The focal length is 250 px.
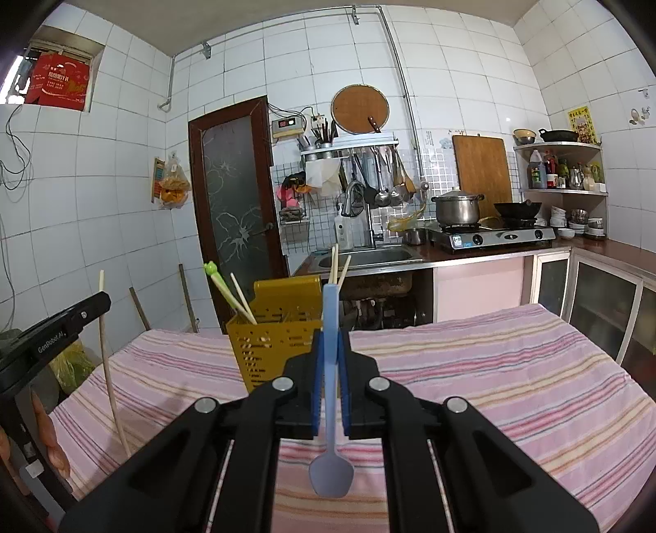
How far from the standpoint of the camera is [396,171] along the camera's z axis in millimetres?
1415

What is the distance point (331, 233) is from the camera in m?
1.590

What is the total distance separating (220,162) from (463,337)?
1784 mm

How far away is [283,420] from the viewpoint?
62mm

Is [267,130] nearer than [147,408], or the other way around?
[147,408]

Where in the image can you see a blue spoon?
(331, 472)

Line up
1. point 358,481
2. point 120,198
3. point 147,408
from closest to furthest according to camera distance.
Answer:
point 358,481 → point 147,408 → point 120,198

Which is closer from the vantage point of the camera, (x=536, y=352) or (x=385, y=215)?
(x=536, y=352)

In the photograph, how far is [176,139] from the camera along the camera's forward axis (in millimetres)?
1519

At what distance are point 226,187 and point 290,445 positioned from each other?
1.710 m

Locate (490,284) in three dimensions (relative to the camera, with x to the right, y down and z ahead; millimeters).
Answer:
(798, 74, 1061)

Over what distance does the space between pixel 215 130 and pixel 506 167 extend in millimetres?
2114

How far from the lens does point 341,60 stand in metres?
1.302

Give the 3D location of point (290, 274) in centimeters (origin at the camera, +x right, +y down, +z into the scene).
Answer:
(-25.6, 3.1, 168.9)

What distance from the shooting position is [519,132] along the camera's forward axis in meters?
1.214

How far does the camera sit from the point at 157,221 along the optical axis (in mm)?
1504

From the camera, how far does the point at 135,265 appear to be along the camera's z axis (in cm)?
126.9

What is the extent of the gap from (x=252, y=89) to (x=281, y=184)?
2.567 feet
